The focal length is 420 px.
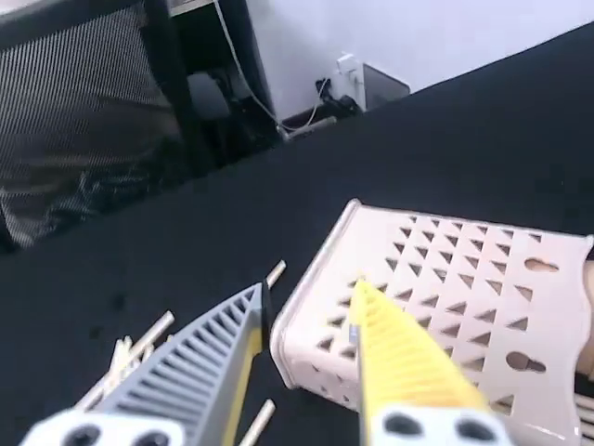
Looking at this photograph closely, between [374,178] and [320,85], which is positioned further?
[320,85]

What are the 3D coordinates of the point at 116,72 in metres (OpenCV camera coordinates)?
(-0.260, -0.223, 0.647)

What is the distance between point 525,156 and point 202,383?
0.417 m

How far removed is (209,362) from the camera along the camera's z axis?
0.094 meters

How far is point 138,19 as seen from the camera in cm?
61.5

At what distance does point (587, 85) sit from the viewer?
465mm

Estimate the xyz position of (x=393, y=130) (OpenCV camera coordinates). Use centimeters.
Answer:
(12.2, -9.9, 47.9)

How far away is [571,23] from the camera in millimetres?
787

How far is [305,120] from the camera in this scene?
6.192ft

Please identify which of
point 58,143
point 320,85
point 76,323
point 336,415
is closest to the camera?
point 336,415

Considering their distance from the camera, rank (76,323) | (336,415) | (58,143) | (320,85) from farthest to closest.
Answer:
(320,85)
(58,143)
(76,323)
(336,415)

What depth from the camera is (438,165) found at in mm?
424

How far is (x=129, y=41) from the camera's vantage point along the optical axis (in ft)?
2.058

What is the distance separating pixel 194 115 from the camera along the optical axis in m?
0.752

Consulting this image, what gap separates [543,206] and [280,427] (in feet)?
0.922

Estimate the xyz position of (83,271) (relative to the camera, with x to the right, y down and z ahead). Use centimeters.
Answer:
(-20.3, 5.3, 42.3)

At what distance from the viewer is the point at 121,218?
469 millimetres

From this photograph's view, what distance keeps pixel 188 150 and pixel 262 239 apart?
438 mm

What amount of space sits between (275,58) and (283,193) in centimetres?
156.0

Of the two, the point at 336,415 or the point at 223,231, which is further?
the point at 223,231

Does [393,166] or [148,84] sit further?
[148,84]

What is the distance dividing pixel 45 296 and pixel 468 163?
17.00 inches

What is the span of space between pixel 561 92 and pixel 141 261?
484 millimetres
